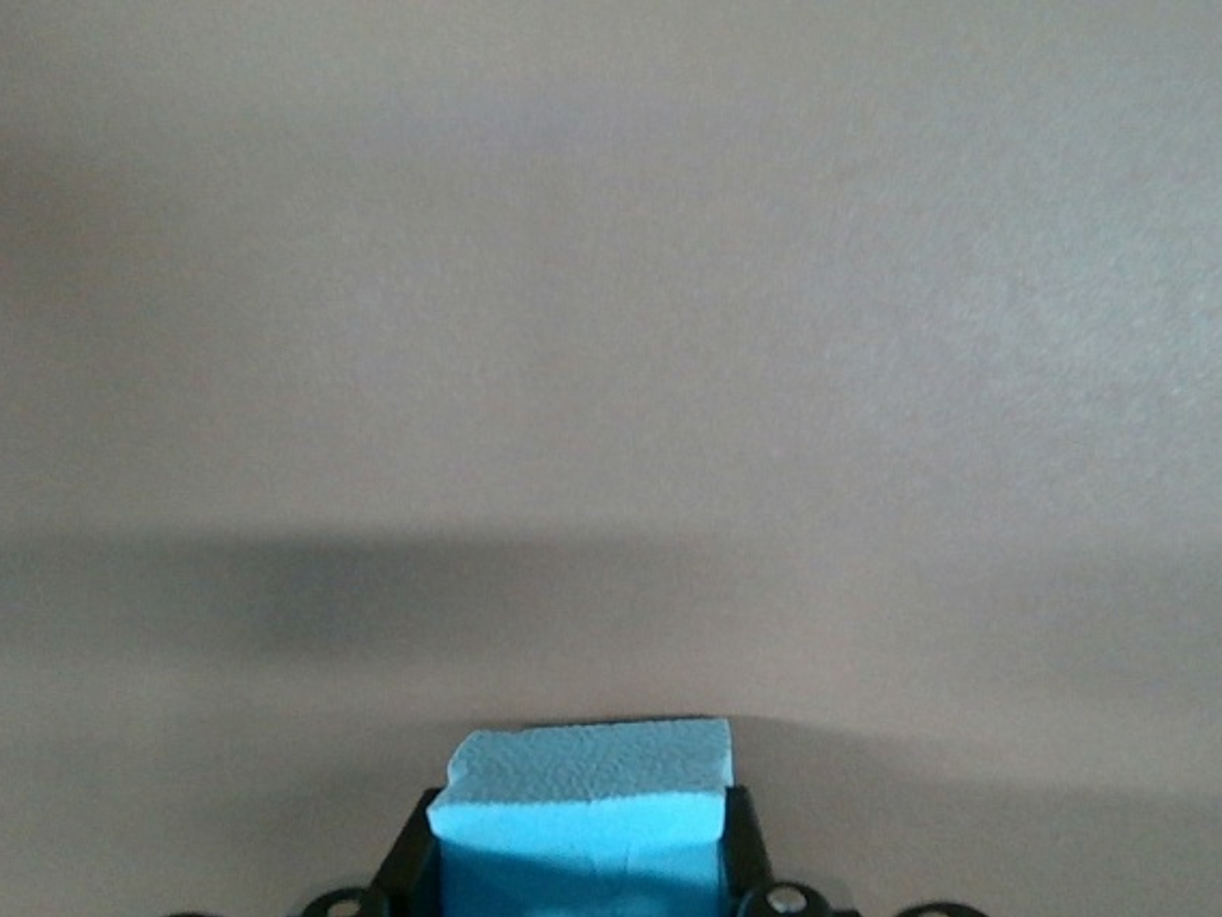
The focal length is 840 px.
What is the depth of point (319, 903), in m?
0.12
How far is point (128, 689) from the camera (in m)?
0.21
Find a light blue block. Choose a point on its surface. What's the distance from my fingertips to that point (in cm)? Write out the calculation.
Where the fingertips would meet: at (587, 823), depth ≈ 16.4 cm
Light blue block: at (581, 829), depth ≈ 12.6 cm
Ahead = object depth − fingertip depth = 12.6 − 16.4 = -3.8 cm
Right of the fingertips ≈ 0.2 cm
Down from the fingertips ≈ -1.3 cm
Distance = √(ahead² + right² + down²) = √((-3.8)² + 0.2² + (-1.3)²) = 4.0 cm
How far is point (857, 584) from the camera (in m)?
0.19
